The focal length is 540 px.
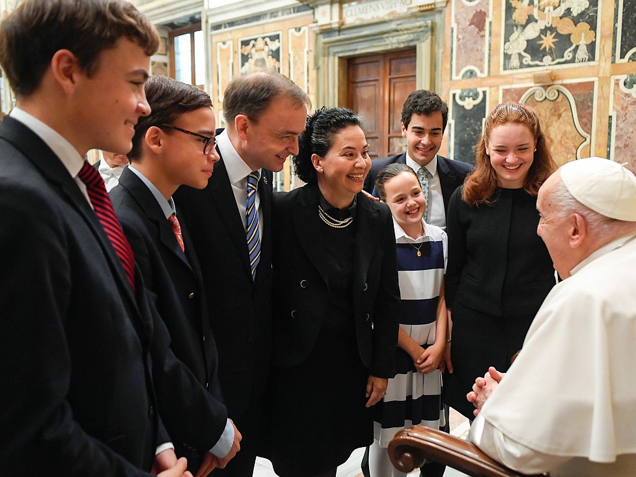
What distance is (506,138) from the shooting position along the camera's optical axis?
2470 millimetres

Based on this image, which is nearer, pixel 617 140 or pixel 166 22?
pixel 617 140

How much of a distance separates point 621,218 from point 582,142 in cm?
522

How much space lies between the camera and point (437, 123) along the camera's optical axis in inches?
132

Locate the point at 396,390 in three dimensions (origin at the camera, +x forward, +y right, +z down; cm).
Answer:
(258, 38, 73)

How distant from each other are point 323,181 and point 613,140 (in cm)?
503

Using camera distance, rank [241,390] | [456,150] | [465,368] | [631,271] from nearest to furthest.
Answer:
[631,271]
[241,390]
[465,368]
[456,150]

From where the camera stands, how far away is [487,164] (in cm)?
261

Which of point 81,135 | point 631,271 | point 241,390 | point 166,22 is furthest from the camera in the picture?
point 166,22

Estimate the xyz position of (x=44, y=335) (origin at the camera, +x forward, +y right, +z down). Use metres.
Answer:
(0.96, -0.48, 0.17)

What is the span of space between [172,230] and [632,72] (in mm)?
5952

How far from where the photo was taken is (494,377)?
1907 mm

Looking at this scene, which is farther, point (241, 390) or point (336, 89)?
point (336, 89)

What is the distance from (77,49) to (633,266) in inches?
58.9

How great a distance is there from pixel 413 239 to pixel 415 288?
0.25 m

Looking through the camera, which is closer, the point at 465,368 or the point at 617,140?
the point at 465,368

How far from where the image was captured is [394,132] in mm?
8279

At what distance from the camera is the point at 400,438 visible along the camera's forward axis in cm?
169

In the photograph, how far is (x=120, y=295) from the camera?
3.84 feet

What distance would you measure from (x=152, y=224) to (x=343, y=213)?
92 centimetres

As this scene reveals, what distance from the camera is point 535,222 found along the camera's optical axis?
2457 mm

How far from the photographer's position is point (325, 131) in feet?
7.54

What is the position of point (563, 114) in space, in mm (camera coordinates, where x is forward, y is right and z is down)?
(6312, 2907, -1465)
